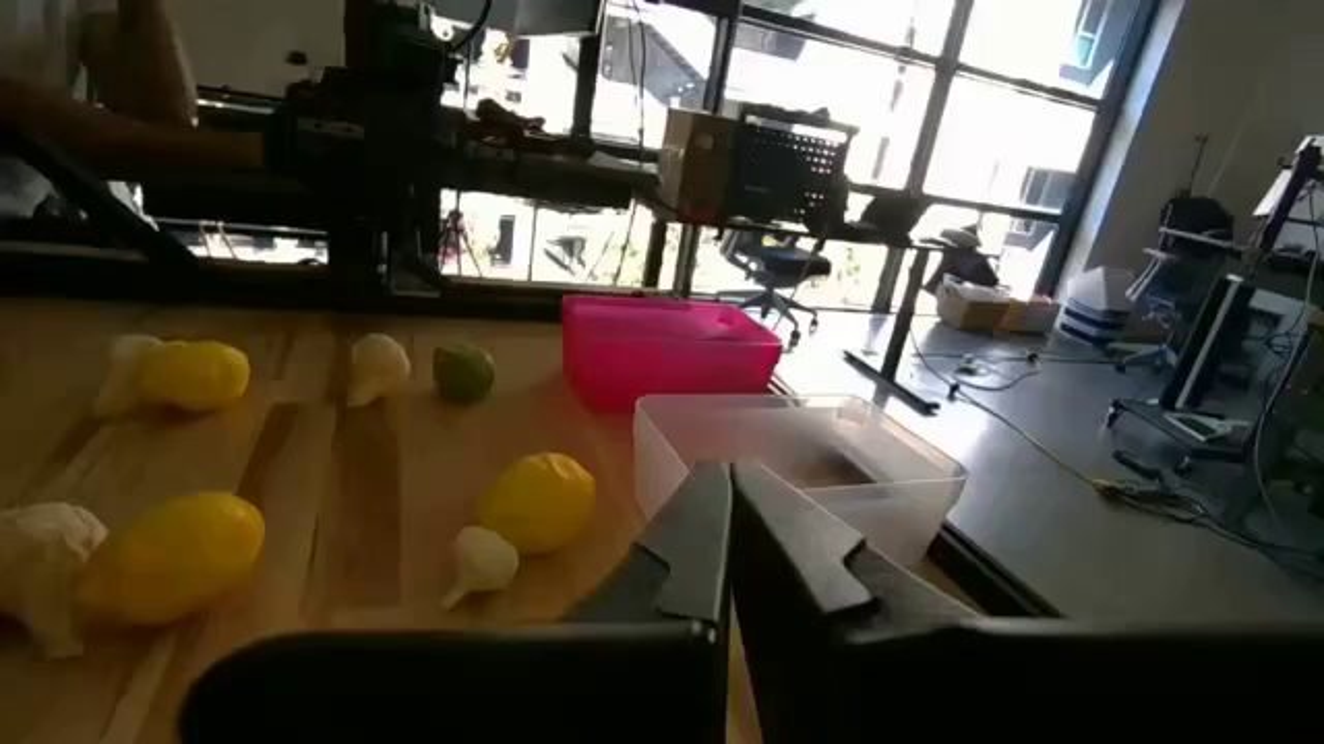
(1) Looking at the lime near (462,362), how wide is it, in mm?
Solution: 45 millimeters
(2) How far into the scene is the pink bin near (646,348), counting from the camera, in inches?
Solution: 21.6 inches
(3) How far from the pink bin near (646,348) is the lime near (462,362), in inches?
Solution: 5.8 inches
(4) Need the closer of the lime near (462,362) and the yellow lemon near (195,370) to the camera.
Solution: the yellow lemon
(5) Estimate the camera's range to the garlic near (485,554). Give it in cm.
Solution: 33.0 centimeters
